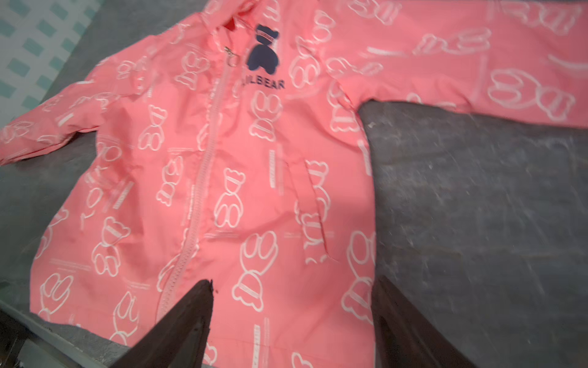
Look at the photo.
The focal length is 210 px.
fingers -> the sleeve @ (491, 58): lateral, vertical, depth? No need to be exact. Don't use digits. twenty-two centimetres right; ten centimetres up; twenty centimetres forward
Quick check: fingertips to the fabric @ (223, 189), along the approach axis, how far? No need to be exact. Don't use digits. seventeen centimetres
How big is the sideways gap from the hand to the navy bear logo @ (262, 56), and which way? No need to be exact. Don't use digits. four centimetres left
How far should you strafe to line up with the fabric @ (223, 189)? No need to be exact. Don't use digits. nine centimetres left
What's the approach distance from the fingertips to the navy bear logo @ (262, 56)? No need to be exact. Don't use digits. twenty-seven centimetres
